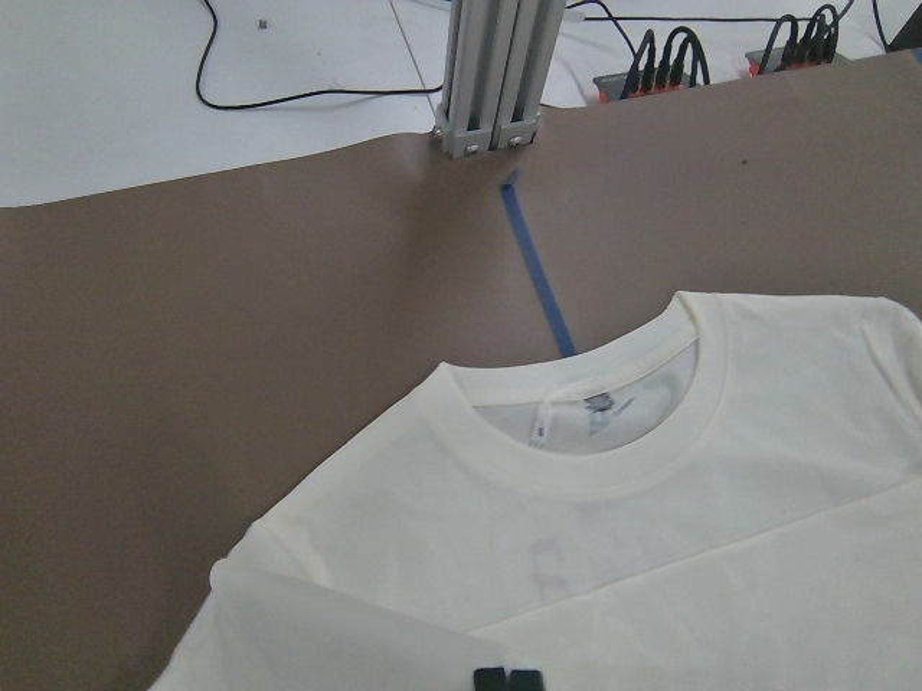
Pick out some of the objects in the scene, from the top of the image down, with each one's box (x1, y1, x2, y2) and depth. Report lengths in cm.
aluminum extrusion post: [437, 0, 566, 158]; 39.7 cm
black cable: [794, 13, 821, 65]; 69.1 cm
black cable: [641, 42, 655, 94]; 64.5 cm
power strip: [745, 46, 851, 76]; 71.9 cm
power strip: [594, 72, 690, 102]; 65.6 cm
blue tape strip: [501, 170, 576, 357]; 42.5 cm
white t-shirt: [156, 292, 922, 691]; 38.3 cm

